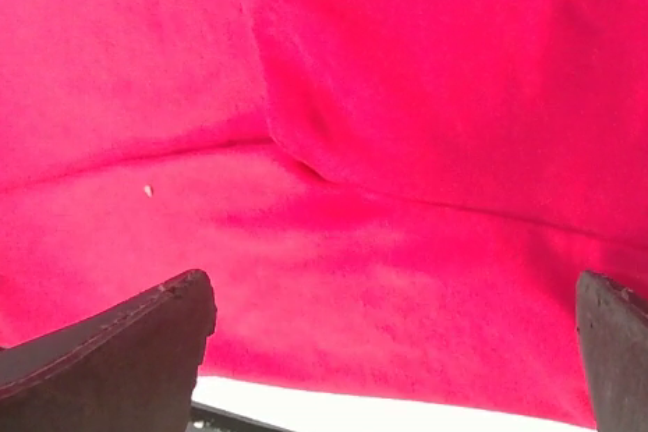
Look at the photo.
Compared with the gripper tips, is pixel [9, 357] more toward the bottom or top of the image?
bottom
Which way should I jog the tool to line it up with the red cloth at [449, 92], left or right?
right
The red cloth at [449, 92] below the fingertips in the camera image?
no
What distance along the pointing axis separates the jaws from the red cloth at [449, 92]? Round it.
roughly 0.05 m
